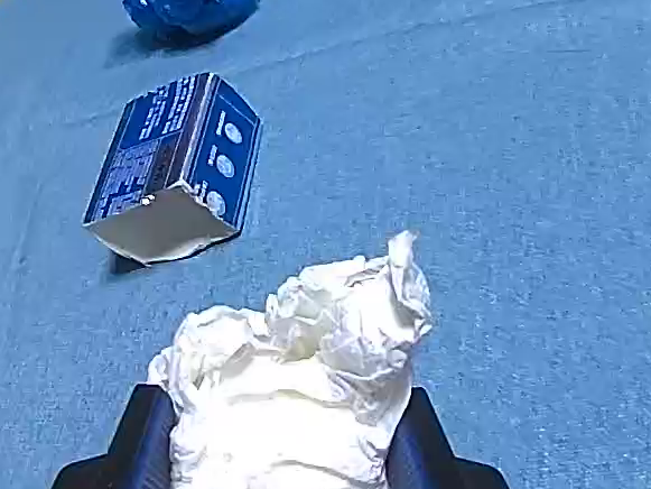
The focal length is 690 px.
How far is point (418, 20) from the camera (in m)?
0.365
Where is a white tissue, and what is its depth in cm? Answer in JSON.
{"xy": [288, 404], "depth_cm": 10.2}
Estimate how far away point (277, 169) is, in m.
0.341
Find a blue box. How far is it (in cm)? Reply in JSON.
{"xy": [176, 176], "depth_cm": 30.4}
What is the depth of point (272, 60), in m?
0.404
